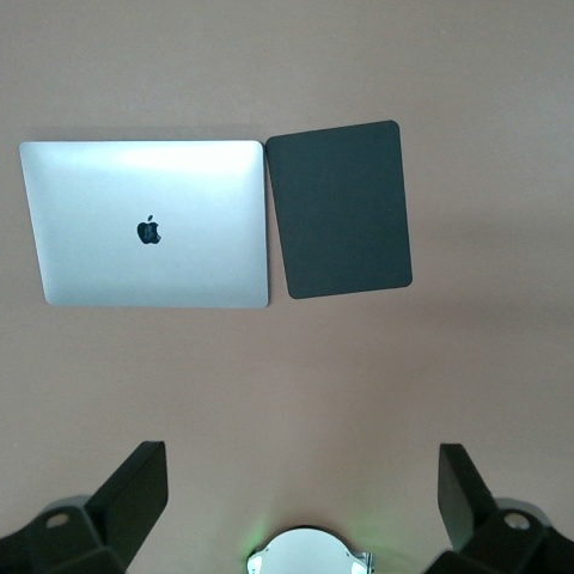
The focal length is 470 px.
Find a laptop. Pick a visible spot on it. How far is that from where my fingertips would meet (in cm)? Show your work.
Where the fingertips would meet: pixel (302, 467), depth ≈ 16.4 cm
Laptop: pixel (145, 224), depth ≈ 58.8 cm
Forward = object depth − fingertip depth = 58.8 − 16.4 = 42.4 cm
Right of the fingertips ≈ -22.7 cm
Down from the fingertips ≈ -14.9 cm
Total distance = √(forward² + right² + down²) = √(42.4² + (-22.7)² + (-14.9)²) = 50.3 cm
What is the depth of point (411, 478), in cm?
68.8
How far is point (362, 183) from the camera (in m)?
0.58
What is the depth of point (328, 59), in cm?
54.0
